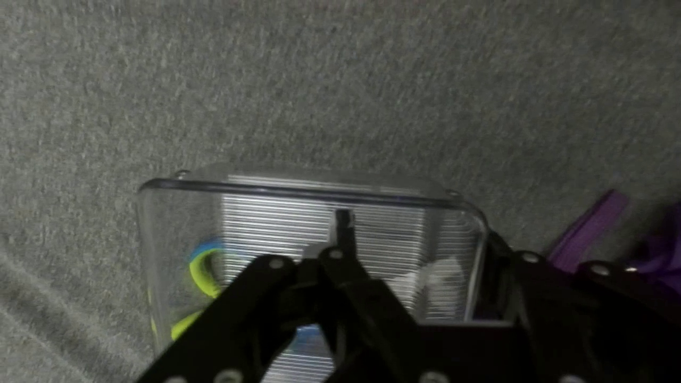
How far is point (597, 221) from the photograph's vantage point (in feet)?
0.657

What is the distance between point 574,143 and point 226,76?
179 millimetres

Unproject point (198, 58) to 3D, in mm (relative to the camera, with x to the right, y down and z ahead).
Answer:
(-73, -70, 201)

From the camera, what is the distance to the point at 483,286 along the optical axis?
14.3cm

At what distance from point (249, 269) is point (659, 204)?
206 mm

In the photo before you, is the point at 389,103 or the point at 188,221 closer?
the point at 389,103

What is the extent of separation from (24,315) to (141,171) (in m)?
0.142

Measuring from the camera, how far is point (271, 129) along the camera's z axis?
0.679 feet

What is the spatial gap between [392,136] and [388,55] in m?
0.040

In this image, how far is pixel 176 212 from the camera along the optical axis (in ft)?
0.712

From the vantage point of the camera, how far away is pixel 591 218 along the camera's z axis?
0.656 ft

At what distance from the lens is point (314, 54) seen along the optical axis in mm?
194

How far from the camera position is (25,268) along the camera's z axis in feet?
0.823

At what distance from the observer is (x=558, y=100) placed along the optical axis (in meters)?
0.188

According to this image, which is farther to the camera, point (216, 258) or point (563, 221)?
point (216, 258)

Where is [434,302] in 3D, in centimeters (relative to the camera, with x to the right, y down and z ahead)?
(5.1, 6.0, 21.2)

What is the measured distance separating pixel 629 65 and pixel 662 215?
7.9 cm

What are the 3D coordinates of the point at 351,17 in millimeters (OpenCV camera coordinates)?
(5, -84, 187)

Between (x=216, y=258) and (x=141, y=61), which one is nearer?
(x=141, y=61)

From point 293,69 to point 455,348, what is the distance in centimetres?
15.5

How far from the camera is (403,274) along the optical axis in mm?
211
